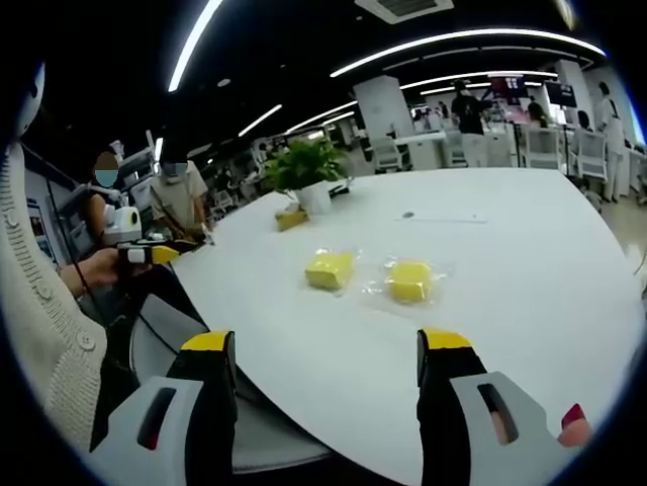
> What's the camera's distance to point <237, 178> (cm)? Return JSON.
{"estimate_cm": 535}
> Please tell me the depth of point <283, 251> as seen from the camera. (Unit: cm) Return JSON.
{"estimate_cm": 70}
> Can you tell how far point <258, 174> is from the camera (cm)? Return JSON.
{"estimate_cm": 546}
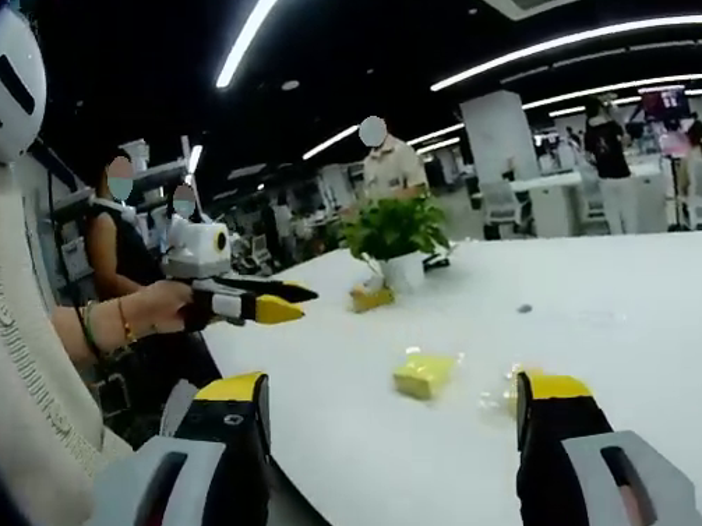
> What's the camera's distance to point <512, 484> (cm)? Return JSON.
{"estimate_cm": 24}
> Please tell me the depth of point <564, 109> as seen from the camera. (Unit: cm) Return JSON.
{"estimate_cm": 436}
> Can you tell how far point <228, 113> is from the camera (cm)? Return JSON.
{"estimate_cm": 359}
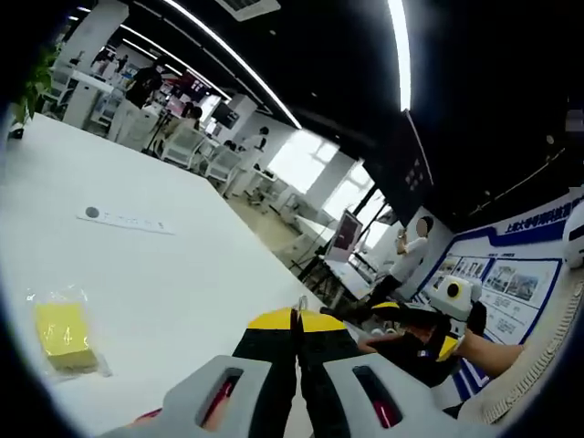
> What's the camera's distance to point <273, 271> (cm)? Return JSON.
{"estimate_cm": 69}
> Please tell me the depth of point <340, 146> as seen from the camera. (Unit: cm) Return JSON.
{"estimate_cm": 527}
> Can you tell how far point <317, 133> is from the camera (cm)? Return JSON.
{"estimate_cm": 559}
